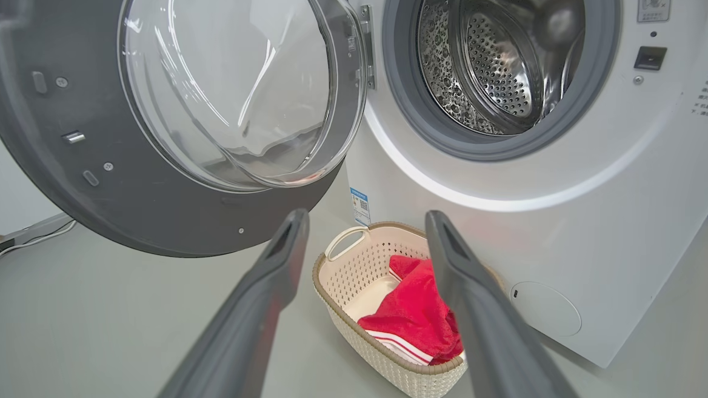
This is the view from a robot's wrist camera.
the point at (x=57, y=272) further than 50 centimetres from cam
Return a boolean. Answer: True
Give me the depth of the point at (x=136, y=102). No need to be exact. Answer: 26 centimetres
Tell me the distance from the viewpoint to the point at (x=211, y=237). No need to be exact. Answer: 35 centimetres
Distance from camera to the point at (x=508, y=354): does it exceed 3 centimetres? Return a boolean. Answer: True
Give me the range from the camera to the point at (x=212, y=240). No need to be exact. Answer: 35 centimetres
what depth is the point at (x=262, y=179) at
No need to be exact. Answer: 37 centimetres
